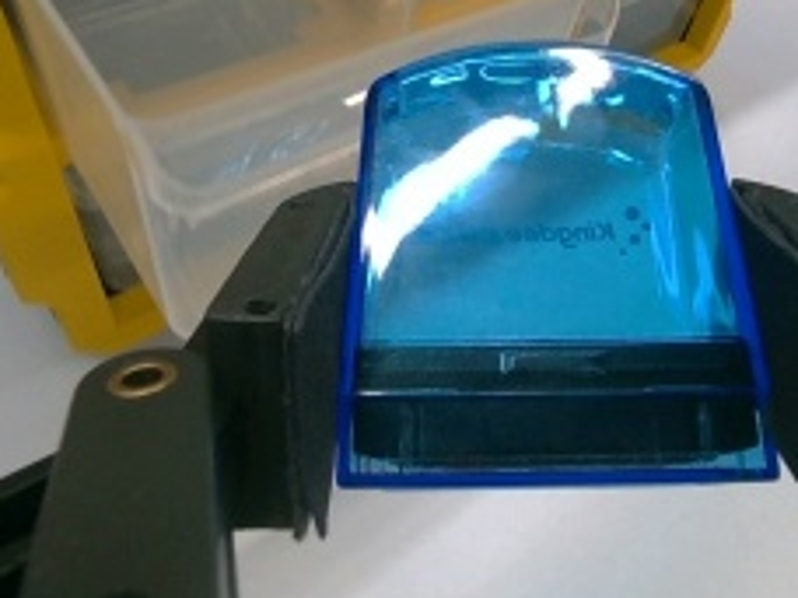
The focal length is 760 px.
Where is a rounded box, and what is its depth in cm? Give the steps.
Position in the image: (547, 250)
Opposite edges: (556, 43), (556, 484)
Span in the image = 484 - 43 = 441 px
Real span ≈ 5.1 cm
Distance from the camera = focal length · real span / span in the image = 760 · 5.1 / 441 = 8.8 cm
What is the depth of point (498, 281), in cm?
9.0
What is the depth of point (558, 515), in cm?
29.6
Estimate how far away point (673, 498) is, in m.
0.308
